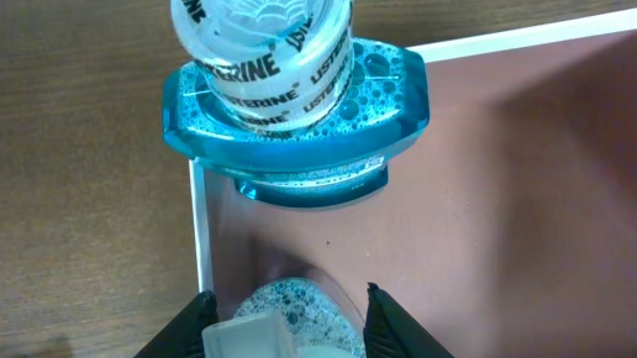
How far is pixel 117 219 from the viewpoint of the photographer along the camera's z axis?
9.54 inches

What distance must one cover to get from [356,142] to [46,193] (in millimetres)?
235

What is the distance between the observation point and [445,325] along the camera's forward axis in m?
0.221

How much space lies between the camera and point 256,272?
23.0cm

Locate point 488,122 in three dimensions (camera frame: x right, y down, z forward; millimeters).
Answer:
(99, -33, 240)

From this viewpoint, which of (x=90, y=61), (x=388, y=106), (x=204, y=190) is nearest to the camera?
(x=388, y=106)

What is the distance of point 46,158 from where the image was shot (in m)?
0.253

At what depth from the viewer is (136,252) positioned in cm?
23.8

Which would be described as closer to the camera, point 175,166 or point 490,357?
point 490,357

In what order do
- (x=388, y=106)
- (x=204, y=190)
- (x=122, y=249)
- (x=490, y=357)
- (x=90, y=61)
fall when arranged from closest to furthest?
(x=388, y=106)
(x=204, y=190)
(x=490, y=357)
(x=122, y=249)
(x=90, y=61)

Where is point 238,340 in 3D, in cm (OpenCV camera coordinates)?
(-1.6, 3.2, 7.9)

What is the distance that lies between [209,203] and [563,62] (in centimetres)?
16.6

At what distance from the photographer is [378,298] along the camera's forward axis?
0.088 metres

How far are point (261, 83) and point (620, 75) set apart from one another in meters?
0.193

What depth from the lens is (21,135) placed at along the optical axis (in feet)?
0.845

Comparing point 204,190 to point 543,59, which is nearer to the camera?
point 204,190

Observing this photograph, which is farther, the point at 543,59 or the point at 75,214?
the point at 75,214

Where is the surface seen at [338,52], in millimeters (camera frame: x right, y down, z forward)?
(3, -22, 70)

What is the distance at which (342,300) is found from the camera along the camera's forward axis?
22.6cm

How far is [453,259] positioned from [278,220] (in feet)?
0.331

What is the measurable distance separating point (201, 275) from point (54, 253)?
159mm

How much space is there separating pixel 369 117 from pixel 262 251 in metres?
0.149

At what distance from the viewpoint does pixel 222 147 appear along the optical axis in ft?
0.347
